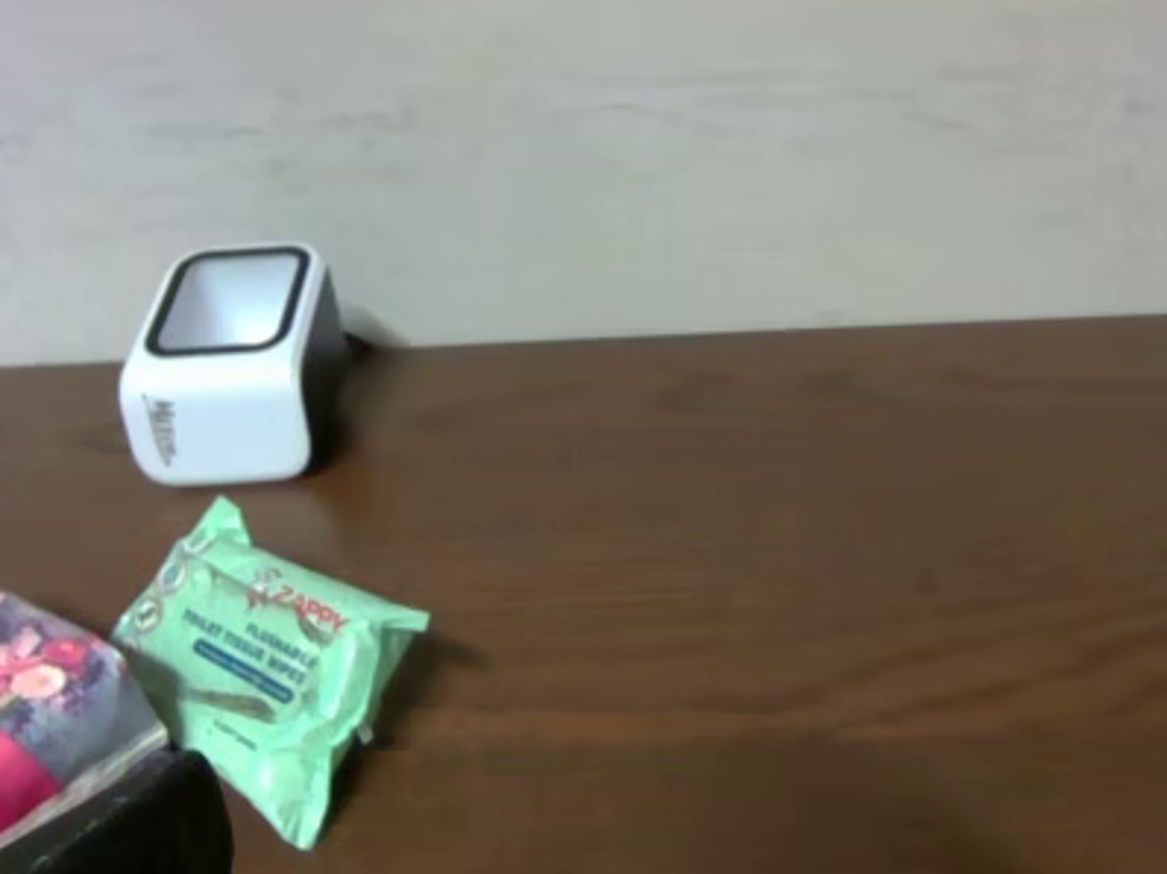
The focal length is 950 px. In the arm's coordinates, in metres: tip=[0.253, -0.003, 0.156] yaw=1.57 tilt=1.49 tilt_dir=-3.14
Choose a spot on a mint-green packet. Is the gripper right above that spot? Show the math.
Mint-green packet: pixel (265, 646)
Spot straight below the gripper: below the image
Gap right in the image ≈ -0.144 m
Gap up in the image ≈ 0.177 m
Image right, in the arm's axes = (cos(yaw), sin(yaw)) = (cos(1.57), sin(1.57)) = (0.001, 1.000)
Image up, in the arm's axes = (-sin(yaw), cos(yaw)) = (-1.000, 0.001)
Move = gap right · image right + gap up · image up = -0.144 · (0.001, 1.000) + 0.177 · (-1.000, 0.001) = (-0.177, -0.144) m
Goal = tip + move = (0.253, -0.003) + (-0.177, -0.144) = (0.076, -0.147) m
Length of the move = √((-0.177)² + (-0.144)²) = 0.228 m
Lined up (within 0.02 m)? 0.228 ≥ 0.02, so no
